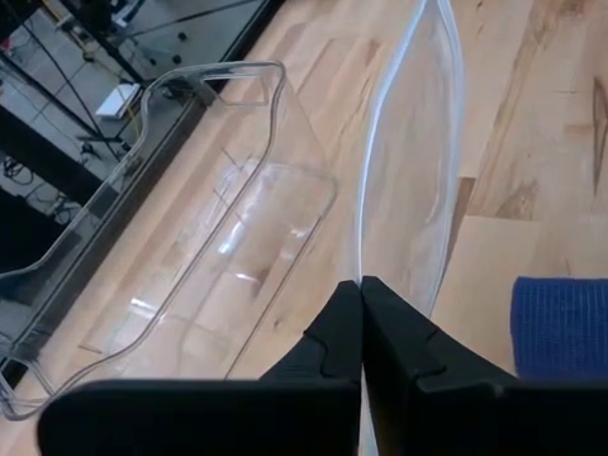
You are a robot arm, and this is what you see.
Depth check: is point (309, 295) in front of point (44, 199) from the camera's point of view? yep
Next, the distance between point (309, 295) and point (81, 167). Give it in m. 1.804 m
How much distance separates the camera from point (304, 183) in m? 0.360 m
